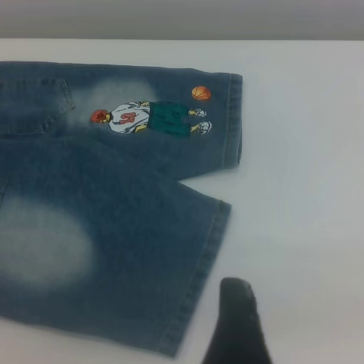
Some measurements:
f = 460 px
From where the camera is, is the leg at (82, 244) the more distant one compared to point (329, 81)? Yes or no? no
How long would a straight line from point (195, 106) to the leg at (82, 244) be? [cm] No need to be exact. 25 centimetres
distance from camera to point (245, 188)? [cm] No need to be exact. 53 centimetres
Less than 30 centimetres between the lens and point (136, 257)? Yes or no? no
